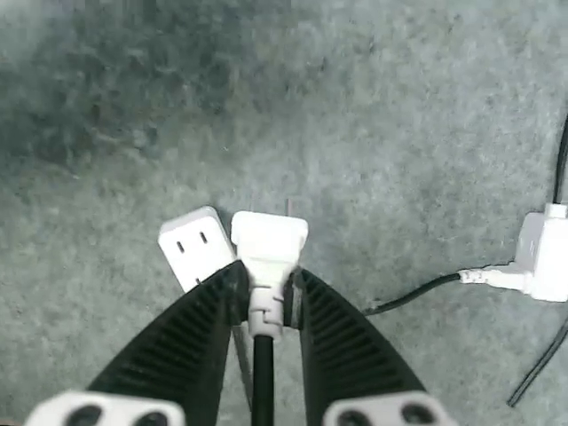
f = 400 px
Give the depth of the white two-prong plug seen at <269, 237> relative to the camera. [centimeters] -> 13.3
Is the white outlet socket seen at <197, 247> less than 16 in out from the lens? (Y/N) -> Y
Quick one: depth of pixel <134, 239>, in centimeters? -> 21.0
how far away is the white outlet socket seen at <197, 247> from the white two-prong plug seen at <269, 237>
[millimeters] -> 78
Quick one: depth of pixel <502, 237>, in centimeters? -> 25.3
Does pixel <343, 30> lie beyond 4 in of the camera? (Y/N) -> Y
